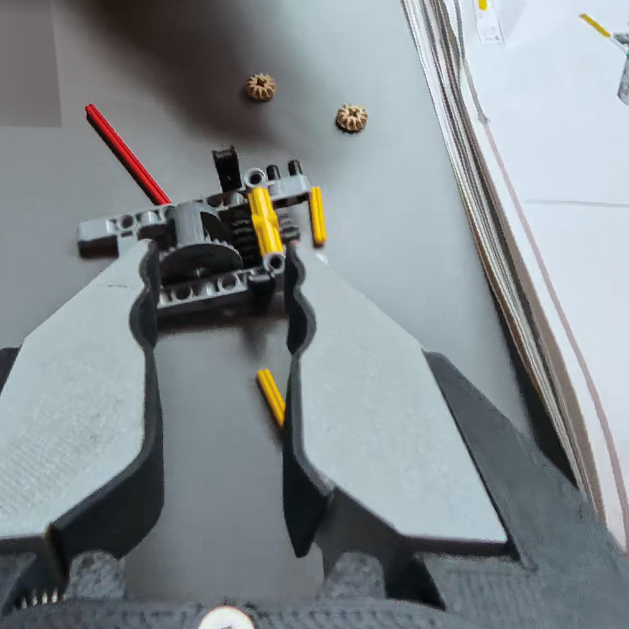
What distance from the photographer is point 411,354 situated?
0.099 metres

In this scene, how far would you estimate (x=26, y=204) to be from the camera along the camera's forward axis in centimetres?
17.6

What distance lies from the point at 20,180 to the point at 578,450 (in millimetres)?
213

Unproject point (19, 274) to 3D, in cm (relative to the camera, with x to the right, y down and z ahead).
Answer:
(-11.1, -1.5, 16.6)

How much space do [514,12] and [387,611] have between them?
26.2 centimetres

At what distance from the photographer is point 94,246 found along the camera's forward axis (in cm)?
17.4

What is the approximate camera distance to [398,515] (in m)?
0.070

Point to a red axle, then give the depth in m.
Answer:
(127, 153), 0.186 m

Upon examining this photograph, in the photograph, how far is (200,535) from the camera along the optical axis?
15.0 cm

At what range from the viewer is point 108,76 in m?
0.203

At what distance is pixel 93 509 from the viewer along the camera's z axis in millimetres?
62

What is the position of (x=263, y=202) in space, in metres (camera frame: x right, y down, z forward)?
(-0.020, -0.038, 0.166)

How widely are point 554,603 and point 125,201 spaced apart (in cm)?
17.5

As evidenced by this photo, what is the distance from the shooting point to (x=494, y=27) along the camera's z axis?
0.234 m
